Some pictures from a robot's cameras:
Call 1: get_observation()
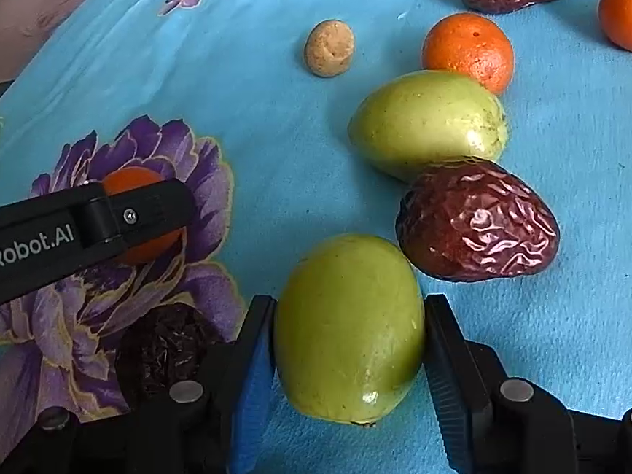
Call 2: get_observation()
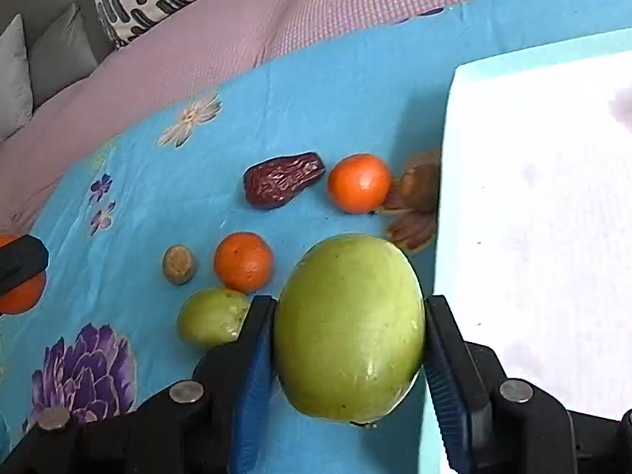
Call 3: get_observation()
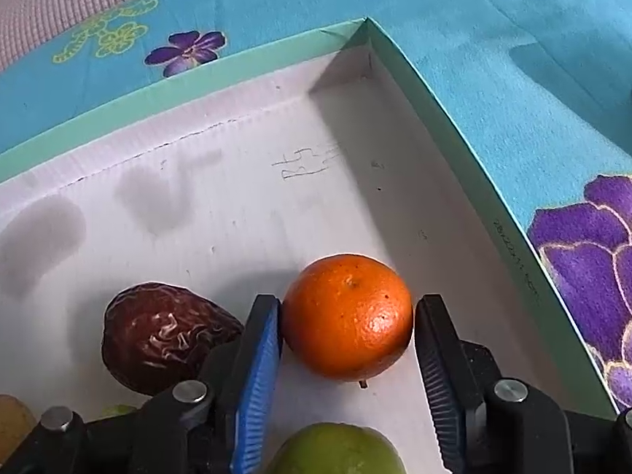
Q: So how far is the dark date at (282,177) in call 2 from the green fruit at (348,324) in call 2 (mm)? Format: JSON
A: {"value_mm": 197}
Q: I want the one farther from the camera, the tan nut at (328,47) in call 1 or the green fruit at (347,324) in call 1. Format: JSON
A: {"value": "tan nut"}
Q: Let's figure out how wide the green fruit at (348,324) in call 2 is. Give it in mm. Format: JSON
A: {"value_mm": 36}
